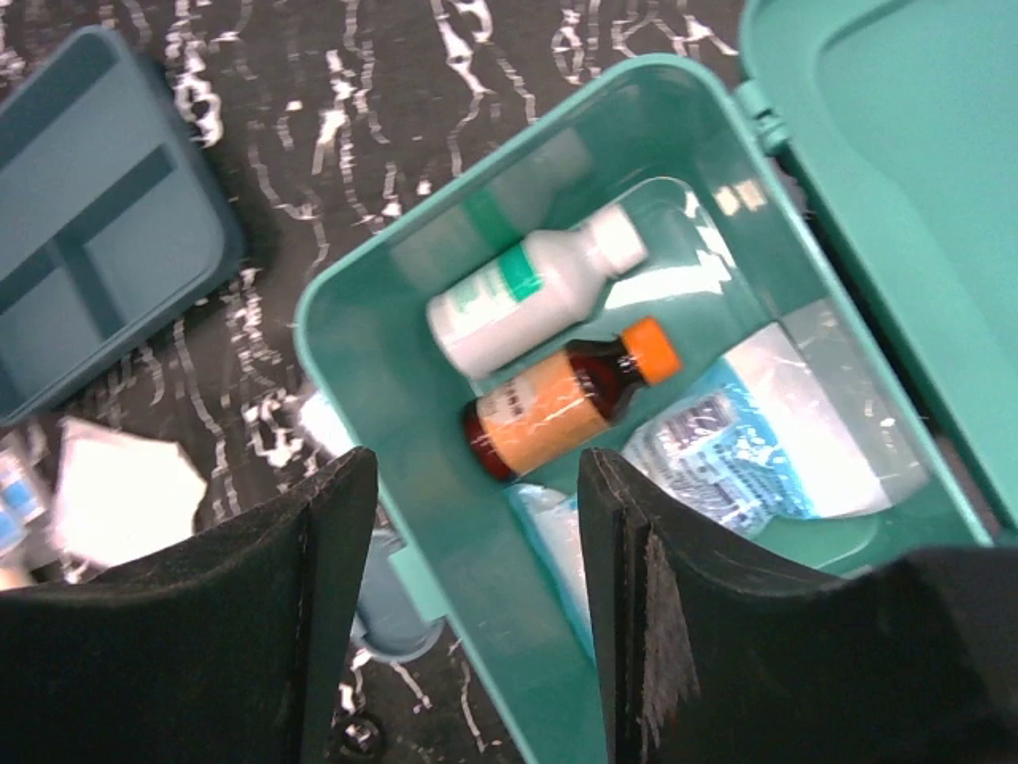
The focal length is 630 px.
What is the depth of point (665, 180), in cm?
29.2
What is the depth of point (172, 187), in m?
0.365
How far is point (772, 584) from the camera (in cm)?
6.6
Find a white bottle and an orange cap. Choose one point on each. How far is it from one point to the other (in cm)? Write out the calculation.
White bottle: pixel (543, 285), depth ≈ 26.9 cm
Orange cap: pixel (644, 338), depth ≈ 27.0 cm
Difference across the image ≈ 4.9 cm
Depth difference = 27.0 - 26.9 = 0.1 cm
Straight-line distance = √(difference across the image² + depth difference²) = √(4.9² + 0.1²) = 4.9 cm
